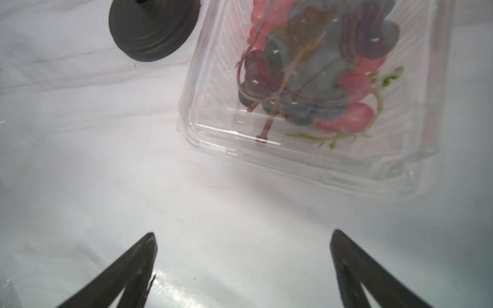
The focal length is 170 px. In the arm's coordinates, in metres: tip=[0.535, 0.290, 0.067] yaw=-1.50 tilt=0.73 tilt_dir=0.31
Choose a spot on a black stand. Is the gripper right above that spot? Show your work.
Black stand: pixel (151, 26)
Spot straight below the gripper: (254, 229)
Gap right in the picture ≈ -0.108 m
Gap up in the picture ≈ 0.189 m
Picture right, in the arm's axes = (cos(yaw), sin(yaw)) = (cos(-1.50), sin(-1.50)) = (0.071, -0.997)
Picture up, in the arm's axes = (-sin(yaw), cos(yaw)) = (0.997, 0.071)
Move = gap right × picture right + gap up × picture up = -0.108 × (0.071, -0.997) + 0.189 × (0.997, 0.071) = (0.181, 0.121) m
New position = tip + move = (0.535, 0.290) + (0.181, 0.121) = (0.716, 0.411) m
Distance to move = √(0.181² + 0.121²) = 0.218 m
Lined up (within 0.02 m)? 0.218 ≥ 0.02, so no
